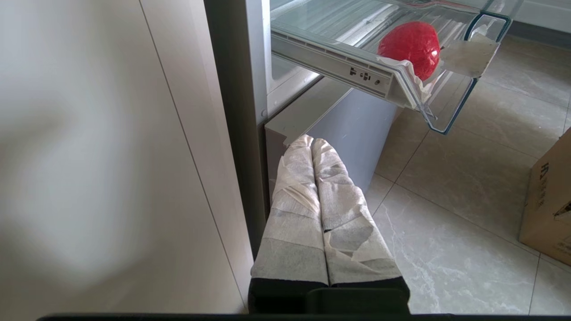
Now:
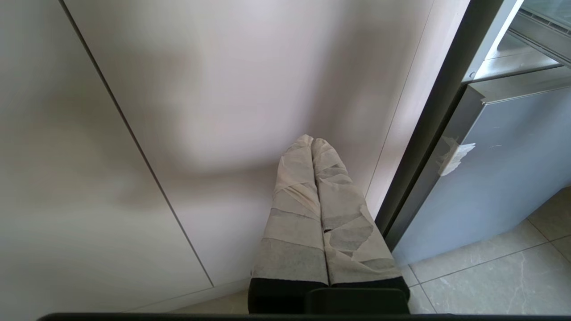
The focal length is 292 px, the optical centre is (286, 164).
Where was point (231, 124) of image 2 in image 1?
hidden
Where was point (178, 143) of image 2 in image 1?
hidden
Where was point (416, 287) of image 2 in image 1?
hidden
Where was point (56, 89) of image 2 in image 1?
out of view
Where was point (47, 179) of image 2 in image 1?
out of view
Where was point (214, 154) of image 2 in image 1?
hidden
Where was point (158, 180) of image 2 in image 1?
hidden
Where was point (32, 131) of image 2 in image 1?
out of view
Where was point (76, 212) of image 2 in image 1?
out of view
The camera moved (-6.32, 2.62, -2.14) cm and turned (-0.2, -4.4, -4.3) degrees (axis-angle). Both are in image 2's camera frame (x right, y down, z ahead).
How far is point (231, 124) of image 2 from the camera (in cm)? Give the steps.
Match in image 1: hidden, so can't triangulate
Depth: about 44.8 cm
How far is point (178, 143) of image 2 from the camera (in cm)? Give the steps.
Match in image 1: hidden, so can't triangulate
Depth: about 44.2 cm
